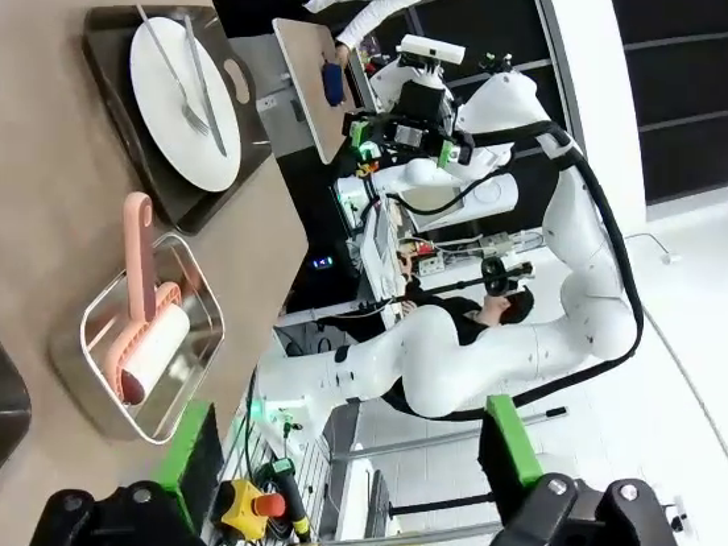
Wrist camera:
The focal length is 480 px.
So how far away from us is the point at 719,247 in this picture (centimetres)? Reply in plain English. In this image, the depth of the point at 719,247 is roughly 356.7 centimetres.
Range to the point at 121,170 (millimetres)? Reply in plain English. The point at 121,170 is at a depth of 453 millimetres.
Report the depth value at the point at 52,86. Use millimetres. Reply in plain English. In this image, the depth of the point at 52,86 is roughly 362 millimetres.
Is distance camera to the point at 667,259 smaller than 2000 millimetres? no
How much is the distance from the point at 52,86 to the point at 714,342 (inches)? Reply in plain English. The distance separating the point at 52,86 and the point at 714,342 is roughly 151.0 inches.
